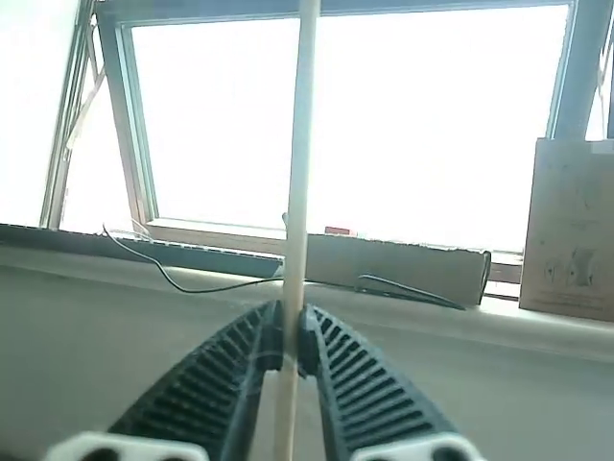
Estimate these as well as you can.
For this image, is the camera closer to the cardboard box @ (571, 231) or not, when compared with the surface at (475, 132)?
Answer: Yes.
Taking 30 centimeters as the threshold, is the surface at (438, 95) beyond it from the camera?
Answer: Yes.
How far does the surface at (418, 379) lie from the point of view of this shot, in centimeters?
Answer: Approx. 42.0 centimeters.
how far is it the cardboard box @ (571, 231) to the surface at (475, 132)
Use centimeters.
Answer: Approx. 29.7 centimeters.
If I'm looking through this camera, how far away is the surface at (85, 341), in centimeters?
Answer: Approx. 53.1 centimeters.
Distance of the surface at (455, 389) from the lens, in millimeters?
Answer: Approx. 409 millimeters.
